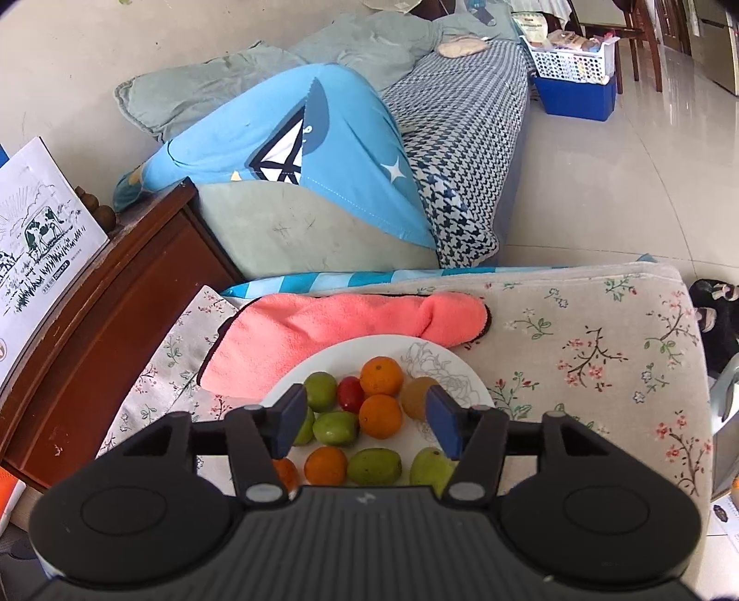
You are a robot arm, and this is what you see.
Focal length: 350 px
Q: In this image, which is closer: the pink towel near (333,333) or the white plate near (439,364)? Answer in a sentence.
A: In the comparison between the pink towel near (333,333) and the white plate near (439,364), the closer to the camera is the white plate.
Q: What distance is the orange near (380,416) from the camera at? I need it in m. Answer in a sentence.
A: The orange near (380,416) has a depth from the camera of 0.225 meters.
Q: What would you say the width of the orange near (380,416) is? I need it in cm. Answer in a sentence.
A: The estimated width of the orange near (380,416) is 3.1 centimeters.
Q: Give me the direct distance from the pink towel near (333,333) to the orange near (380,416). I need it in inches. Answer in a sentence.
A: The distance from the pink towel near (333,333) to the orange near (380,416) is 4.4 inches.
